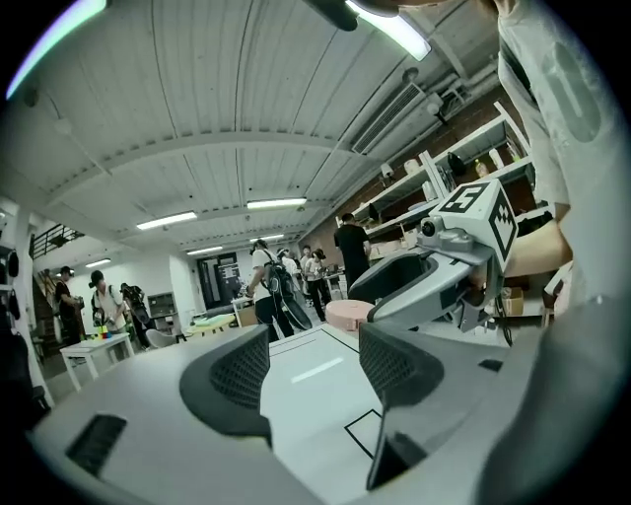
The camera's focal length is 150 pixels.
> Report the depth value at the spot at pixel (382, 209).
277.3 cm
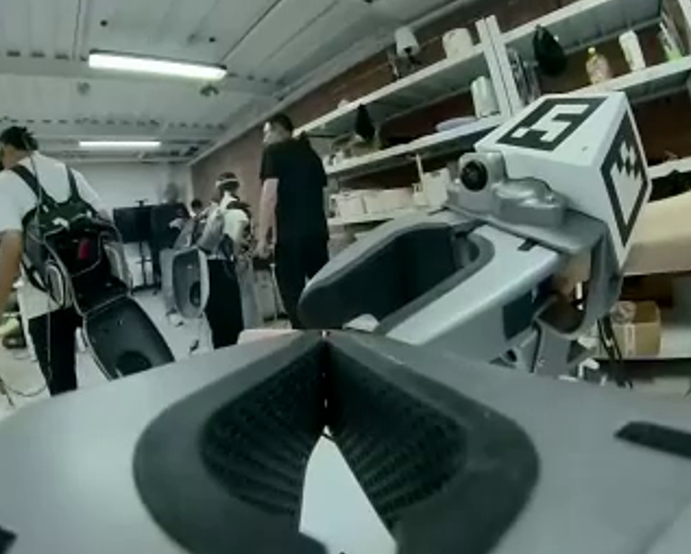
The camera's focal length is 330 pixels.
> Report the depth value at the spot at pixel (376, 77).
287.6 cm
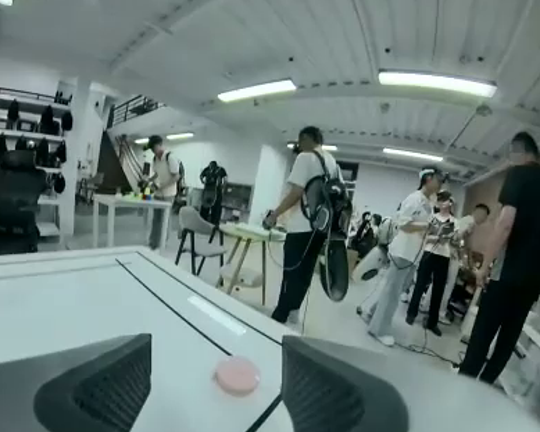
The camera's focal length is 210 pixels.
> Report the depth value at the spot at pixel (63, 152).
179.2 cm
